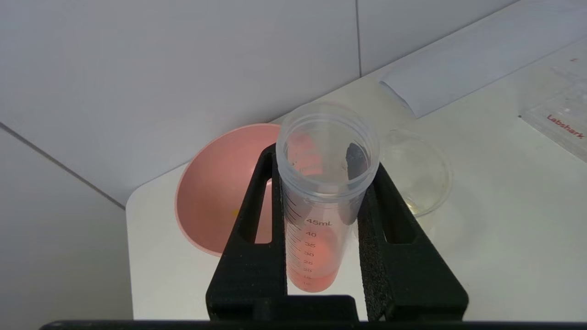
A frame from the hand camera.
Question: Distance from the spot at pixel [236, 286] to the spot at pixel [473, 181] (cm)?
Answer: Approximately 32.4 centimetres.

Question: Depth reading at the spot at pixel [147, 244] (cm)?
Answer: Approximately 36.2 centimetres.

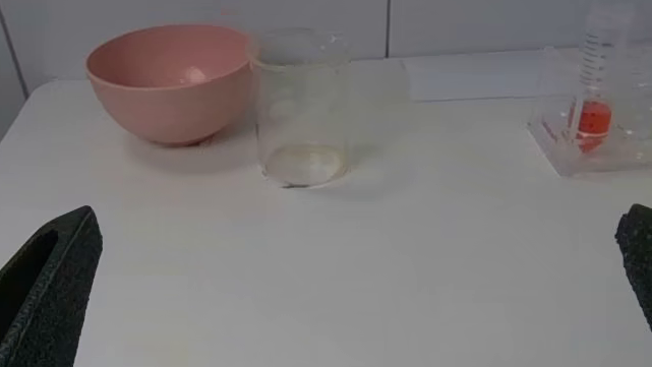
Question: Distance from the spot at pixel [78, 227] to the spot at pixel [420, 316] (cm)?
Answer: Approximately 32.5 centimetres.

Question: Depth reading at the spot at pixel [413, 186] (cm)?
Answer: Approximately 52.0 centimetres.

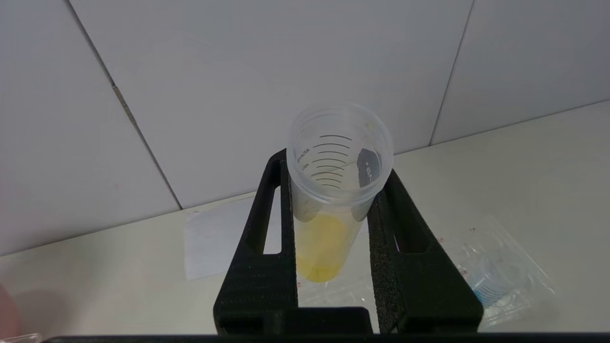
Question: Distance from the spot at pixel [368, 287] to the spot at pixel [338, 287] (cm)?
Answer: Approximately 3.4 centimetres.

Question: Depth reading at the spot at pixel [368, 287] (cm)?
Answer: Approximately 34.5 centimetres.

